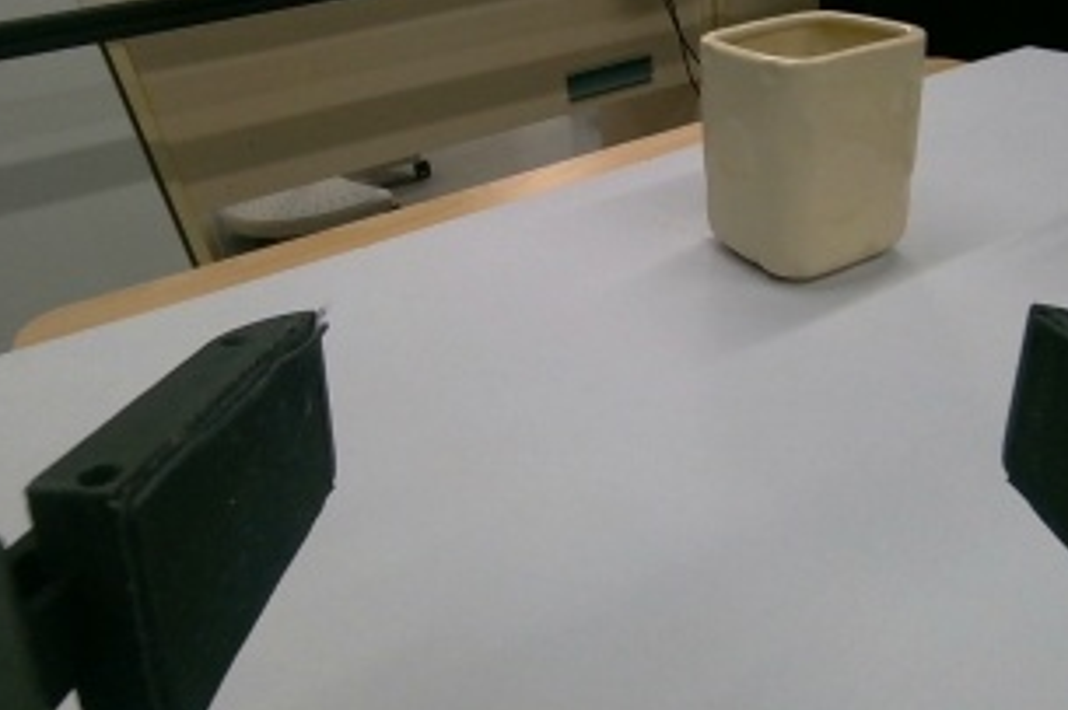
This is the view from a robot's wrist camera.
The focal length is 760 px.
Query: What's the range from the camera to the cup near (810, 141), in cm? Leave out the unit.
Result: 32.3
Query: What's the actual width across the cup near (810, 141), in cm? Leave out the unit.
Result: 9.6
